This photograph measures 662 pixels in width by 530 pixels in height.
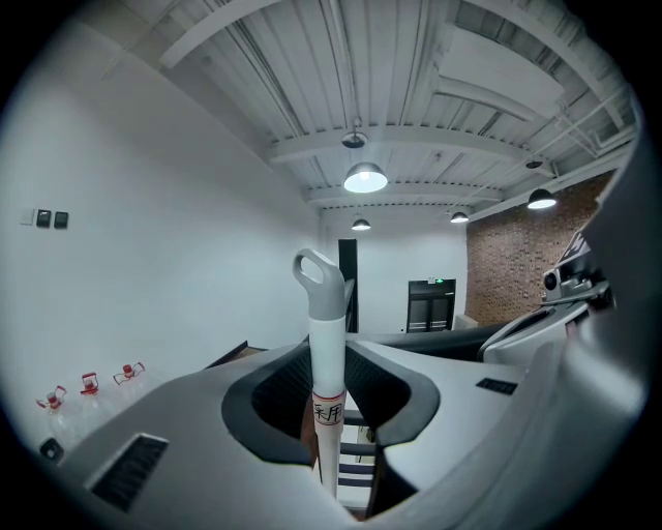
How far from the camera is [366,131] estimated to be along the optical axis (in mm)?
1827

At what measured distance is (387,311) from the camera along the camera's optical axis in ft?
19.444

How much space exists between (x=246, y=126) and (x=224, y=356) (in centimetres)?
285.3

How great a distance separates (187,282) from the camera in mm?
1070

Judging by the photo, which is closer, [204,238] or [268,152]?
[204,238]

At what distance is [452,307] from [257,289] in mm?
7355

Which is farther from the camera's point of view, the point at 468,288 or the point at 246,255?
the point at 468,288

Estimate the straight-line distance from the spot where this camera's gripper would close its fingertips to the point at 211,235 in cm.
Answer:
173.3

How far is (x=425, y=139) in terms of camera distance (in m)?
1.674

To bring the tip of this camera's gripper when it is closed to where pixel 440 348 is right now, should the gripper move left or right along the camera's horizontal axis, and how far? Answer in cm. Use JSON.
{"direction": "right", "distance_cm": 20.2}

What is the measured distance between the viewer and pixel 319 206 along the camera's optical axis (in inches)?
224.21

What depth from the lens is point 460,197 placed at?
354.0 cm

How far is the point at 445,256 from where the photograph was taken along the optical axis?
5477 millimetres

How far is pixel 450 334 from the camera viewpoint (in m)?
0.259

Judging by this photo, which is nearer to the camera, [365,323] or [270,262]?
[270,262]

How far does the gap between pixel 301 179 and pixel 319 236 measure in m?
2.347

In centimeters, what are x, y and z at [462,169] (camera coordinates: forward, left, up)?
(262.5, -308.7, 218.5)

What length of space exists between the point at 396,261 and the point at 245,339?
5571 mm

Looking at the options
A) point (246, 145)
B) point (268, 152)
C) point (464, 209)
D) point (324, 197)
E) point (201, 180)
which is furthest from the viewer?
point (464, 209)

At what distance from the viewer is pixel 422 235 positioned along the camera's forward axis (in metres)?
5.578

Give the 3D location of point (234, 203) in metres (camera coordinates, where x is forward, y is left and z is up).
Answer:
(1.612, 1.128, 0.710)

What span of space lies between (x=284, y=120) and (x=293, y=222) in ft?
6.583

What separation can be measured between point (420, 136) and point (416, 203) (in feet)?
14.147

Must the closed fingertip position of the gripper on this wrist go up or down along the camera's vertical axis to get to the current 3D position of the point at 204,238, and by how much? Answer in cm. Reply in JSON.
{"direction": "up", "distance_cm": 28.9}

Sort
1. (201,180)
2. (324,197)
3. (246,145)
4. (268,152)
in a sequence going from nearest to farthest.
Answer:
(201,180)
(246,145)
(268,152)
(324,197)

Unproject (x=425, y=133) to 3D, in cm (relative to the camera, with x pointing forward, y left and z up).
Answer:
(167.0, -140.8, 191.5)

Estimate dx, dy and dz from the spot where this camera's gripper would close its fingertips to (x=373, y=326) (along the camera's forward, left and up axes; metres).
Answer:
(5.914, -1.811, -2.556)
